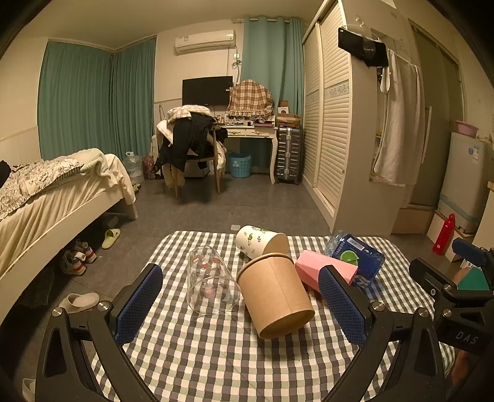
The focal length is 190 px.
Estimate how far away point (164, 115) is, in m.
2.463
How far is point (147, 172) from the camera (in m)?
2.437
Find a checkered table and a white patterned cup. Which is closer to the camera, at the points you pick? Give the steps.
Checkered table: pixel (216, 365), depth ~ 16.6 cm
White patterned cup: pixel (261, 241), depth ~ 30.2 cm
Depths: 16.6 < 30.2
Closer to the camera: checkered table
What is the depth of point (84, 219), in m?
0.870
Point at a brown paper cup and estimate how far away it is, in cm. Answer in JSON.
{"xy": [273, 297], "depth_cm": 19.0}
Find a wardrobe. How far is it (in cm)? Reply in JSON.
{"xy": [333, 124], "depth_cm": 133.1}
